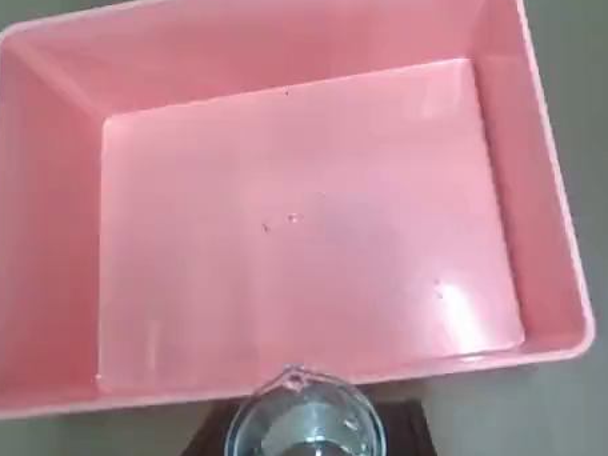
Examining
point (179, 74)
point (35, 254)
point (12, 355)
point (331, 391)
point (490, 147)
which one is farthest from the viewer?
point (179, 74)

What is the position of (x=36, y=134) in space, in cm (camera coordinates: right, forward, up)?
(-17.6, 36.1, 6.2)

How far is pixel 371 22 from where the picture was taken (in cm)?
35.2

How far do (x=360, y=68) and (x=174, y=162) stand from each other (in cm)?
16.0

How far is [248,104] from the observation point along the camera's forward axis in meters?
0.414

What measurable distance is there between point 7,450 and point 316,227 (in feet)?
0.895

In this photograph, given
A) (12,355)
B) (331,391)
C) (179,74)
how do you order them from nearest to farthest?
(331,391), (12,355), (179,74)

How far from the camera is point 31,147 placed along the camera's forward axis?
354mm

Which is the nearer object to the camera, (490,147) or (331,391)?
(331,391)

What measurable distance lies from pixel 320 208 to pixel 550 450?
222 millimetres

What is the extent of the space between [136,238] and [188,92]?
4.68 inches

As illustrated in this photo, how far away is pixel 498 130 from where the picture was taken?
34.7 cm

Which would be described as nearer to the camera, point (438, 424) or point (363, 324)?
point (438, 424)

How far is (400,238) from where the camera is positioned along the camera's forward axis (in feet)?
1.178

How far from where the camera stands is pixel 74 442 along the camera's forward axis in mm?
368

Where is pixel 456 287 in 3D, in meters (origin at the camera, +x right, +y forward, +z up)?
(0.104, 0.341, -0.040)

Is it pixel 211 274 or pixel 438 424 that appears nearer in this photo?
pixel 438 424

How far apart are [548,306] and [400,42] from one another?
0.692 ft

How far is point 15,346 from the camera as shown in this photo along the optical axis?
31.1cm

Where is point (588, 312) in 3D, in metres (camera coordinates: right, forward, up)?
(0.132, 0.226, -0.039)

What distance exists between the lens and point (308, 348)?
0.350 m

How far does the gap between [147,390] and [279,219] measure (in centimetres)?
15.2

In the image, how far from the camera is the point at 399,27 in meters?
0.358
